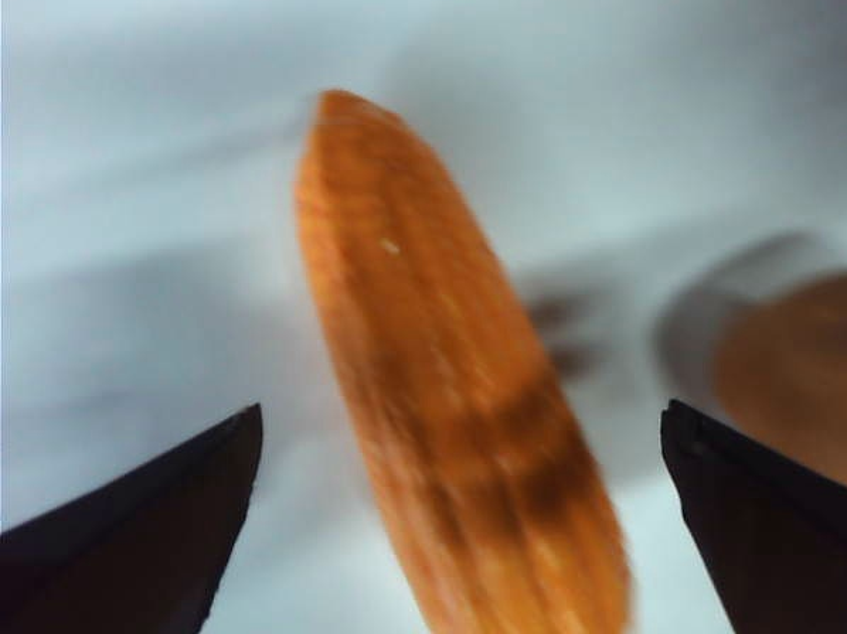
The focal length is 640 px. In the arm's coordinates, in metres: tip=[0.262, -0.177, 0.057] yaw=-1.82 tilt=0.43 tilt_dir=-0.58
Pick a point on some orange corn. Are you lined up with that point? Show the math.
Orange corn: at (499, 514)
Spot straight below the gripper: (463, 425)
Error right in the image ~ 0.005 m
Error up in the image ~ -0.015 m
Image right, in the arm's axes = (cos(yaw), sin(yaw)) = (cos(-1.82), sin(-1.82)) = (-0.247, -0.969)
Image up, in the arm's axes = (-sin(yaw), cos(yaw)) = (0.969, -0.247)
Move = error right * image right + error up * image up = 0.005 * (-0.247, -0.969) + (-0.015) * (0.969, -0.247) = (-0.016, -0.001) m
Target = tip + move = (0.262, -0.177) + (-0.016, -0.001) = (0.246, -0.178) m
Length of the move = sqrt((-0.016)**2 + (-0.001)**2) = 0.016 m
Lined up (within 0.02 m)? 0.016 < 0.02, so yes
